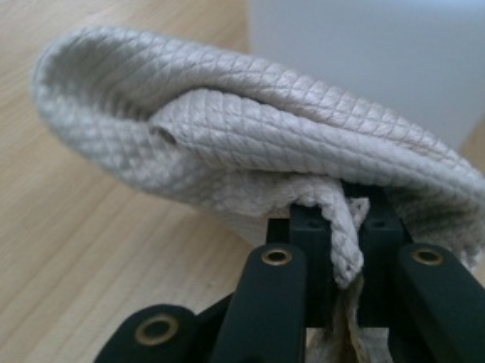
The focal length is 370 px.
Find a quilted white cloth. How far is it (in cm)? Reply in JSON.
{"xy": [226, 133], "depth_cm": 8.8}
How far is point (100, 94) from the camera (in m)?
0.099
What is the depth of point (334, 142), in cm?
8.4
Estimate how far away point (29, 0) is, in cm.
23.5
